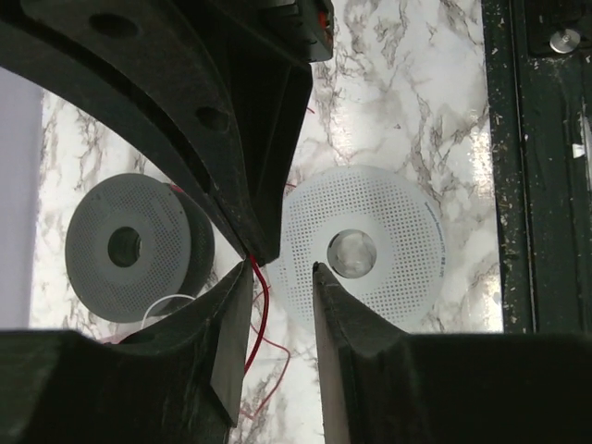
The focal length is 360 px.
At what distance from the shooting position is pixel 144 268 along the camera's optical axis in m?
0.469

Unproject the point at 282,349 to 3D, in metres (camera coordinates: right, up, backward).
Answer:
(-0.021, -0.163, -0.480)

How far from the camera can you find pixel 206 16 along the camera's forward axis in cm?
7.8

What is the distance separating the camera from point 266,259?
0.502ft

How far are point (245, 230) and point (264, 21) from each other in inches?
2.80

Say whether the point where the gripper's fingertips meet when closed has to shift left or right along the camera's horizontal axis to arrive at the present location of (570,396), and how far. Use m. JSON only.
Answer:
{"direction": "right", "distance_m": 0.030}

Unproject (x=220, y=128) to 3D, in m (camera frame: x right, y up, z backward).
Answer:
(-0.020, 0.026, -0.095)

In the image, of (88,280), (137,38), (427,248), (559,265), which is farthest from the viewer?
(88,280)

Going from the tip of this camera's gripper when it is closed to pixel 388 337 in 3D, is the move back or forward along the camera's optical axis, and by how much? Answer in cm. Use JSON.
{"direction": "back", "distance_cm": 7.4}

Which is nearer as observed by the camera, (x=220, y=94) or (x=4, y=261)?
(x=220, y=94)

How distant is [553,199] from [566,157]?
5.0cm

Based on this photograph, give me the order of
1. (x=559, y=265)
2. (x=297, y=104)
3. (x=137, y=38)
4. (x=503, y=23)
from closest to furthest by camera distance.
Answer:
(x=137, y=38) → (x=297, y=104) → (x=559, y=265) → (x=503, y=23)

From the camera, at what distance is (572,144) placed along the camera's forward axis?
412 mm

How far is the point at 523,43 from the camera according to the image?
0.436 m

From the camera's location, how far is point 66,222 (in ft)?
1.949

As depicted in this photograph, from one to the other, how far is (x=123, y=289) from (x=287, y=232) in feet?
0.775

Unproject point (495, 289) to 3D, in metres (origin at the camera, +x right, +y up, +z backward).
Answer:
(0.230, -0.073, -0.420)

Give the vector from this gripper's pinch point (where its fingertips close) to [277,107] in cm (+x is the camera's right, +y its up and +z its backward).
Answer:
(-0.1, 6.0, 2.3)

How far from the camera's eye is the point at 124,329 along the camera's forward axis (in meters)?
0.546

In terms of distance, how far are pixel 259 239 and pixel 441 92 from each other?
409mm

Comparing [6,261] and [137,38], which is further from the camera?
[6,261]

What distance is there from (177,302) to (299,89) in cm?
44.0

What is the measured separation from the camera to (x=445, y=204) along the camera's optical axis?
0.443m

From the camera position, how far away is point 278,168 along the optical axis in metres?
0.151

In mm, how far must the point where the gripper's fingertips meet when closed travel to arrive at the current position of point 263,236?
18

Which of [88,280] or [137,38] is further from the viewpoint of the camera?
[88,280]

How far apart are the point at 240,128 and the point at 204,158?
0.74 inches
